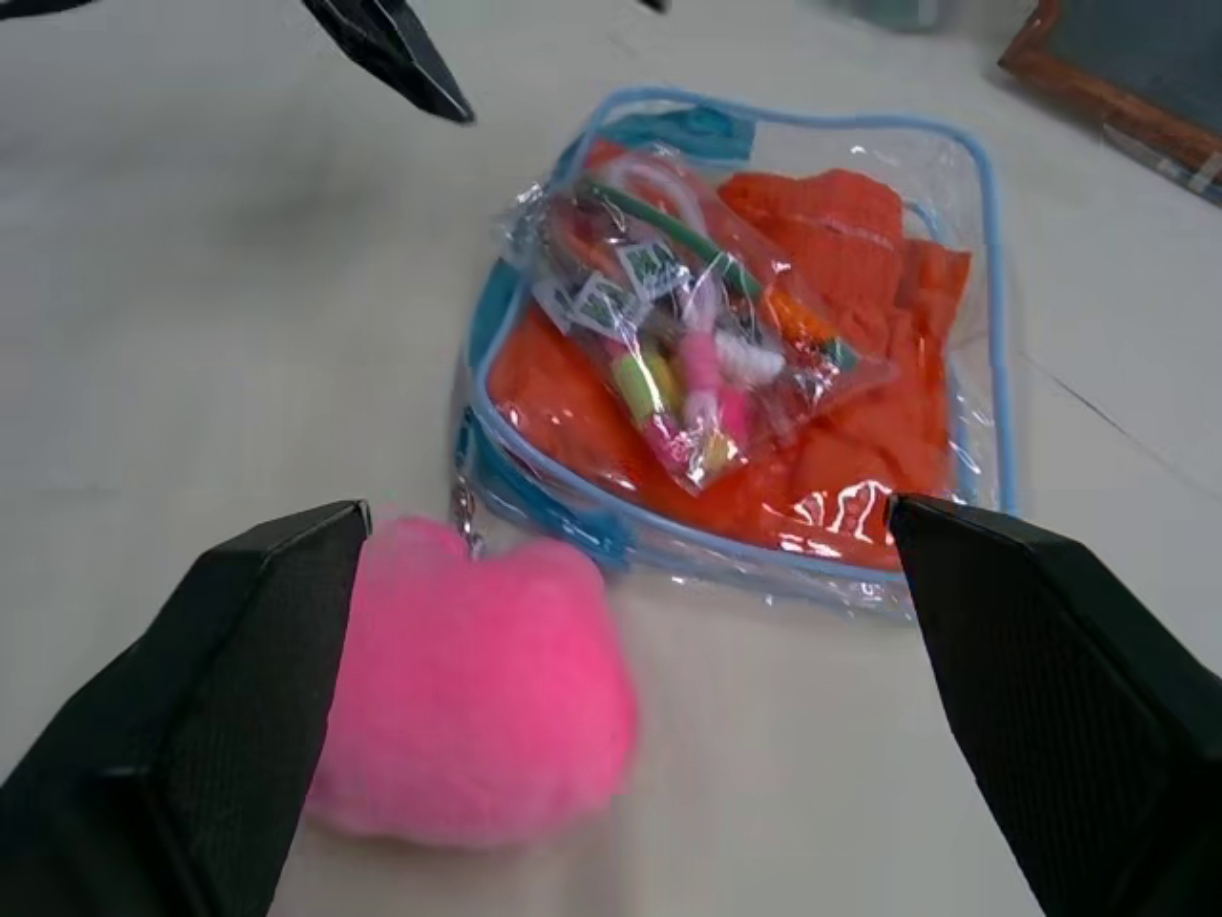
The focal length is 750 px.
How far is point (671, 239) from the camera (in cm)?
27.4
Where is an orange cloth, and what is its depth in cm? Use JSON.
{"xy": [808, 495], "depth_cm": 24.9}
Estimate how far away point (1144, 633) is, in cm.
6.3
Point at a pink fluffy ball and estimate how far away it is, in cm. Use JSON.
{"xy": [482, 725], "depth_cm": 16.0}
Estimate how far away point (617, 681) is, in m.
0.18
